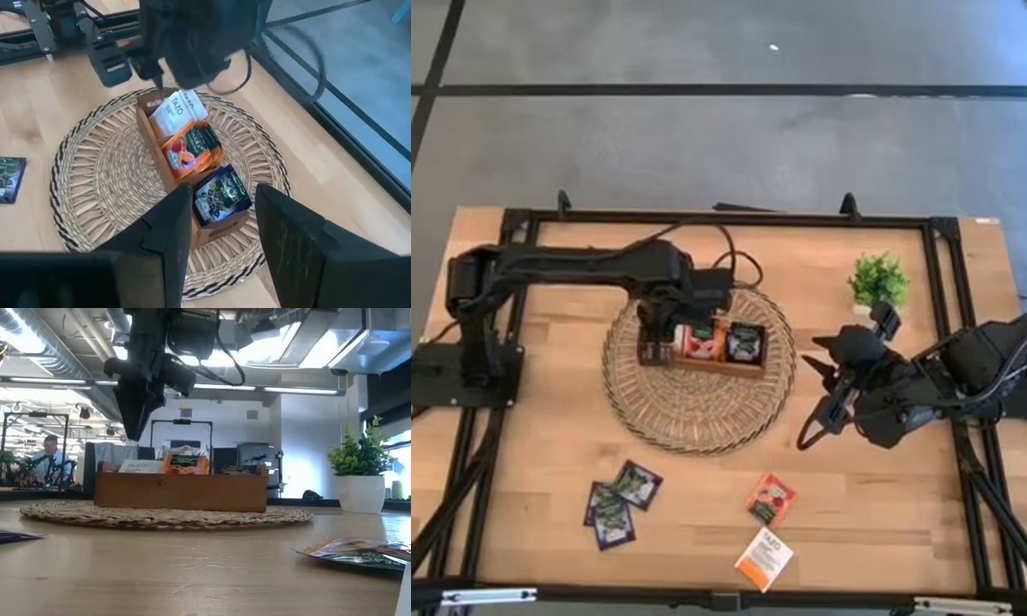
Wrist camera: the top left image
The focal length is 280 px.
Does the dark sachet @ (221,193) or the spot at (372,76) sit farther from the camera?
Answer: The spot at (372,76), I'd say.
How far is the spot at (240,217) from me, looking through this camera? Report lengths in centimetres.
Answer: I'd say 38.1cm.
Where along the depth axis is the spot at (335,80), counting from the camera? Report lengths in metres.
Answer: Estimated at 2.097m.
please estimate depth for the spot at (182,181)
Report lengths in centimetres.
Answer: It's about 40.3cm away.
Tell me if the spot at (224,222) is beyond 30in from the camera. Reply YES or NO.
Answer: NO.
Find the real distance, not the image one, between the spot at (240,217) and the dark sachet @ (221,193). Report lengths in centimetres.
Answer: It's about 4.2cm.
